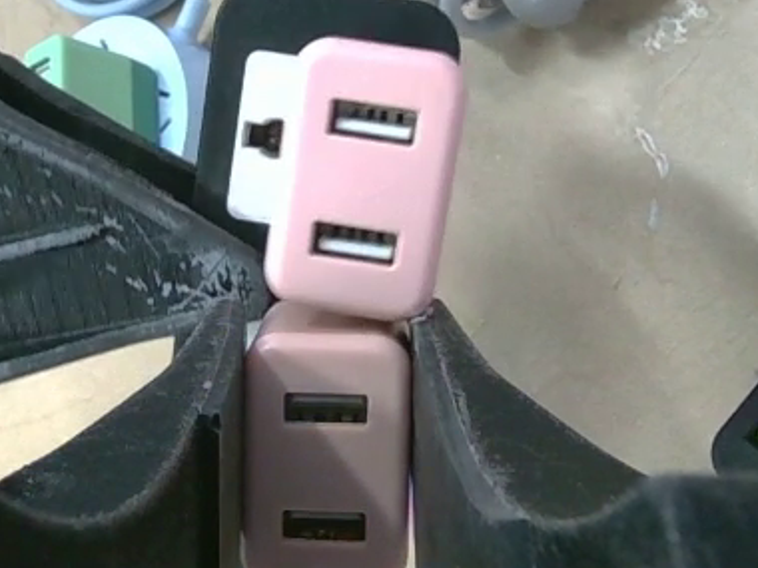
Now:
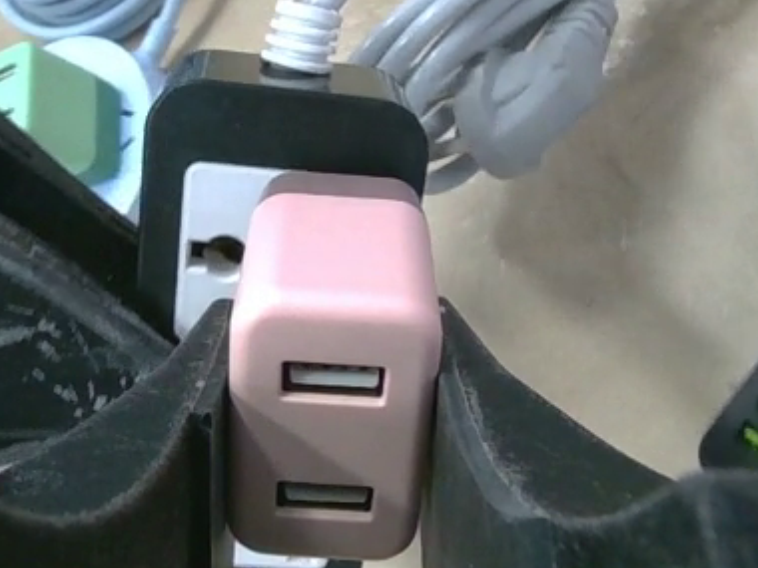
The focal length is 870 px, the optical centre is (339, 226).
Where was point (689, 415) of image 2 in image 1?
[707, 409]
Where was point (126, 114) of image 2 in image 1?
[163, 95]
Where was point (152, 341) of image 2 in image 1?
moved
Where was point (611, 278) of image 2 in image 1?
[638, 259]
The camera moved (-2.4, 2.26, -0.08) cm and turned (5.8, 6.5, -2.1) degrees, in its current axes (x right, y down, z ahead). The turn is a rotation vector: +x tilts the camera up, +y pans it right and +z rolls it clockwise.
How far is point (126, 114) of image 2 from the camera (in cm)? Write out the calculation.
In image 1: (163, 95)
Lens distortion: small
Corrected for the turn = (163, 95) rotated by (-5.8, -6.5, 2.1) degrees = (63, 173)
Disparity in x = 63 − 126 = -63 px
Pixels from centre = 63 − 339 = -276 px
Depth = (focal length × move right − pixels from centre × move ahead) ÷ disparity = (870 × (-2.4) − (-276) × (-0.08)) ÷ (-63) = (-2088 − 22.08) ÷ (-63) = -2110.08 ÷ (-63) = 33.5 cm
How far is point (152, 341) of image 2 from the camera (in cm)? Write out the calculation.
In image 1: it moved, so can't triangulate
Estimated depth ≈ 15.0 cm
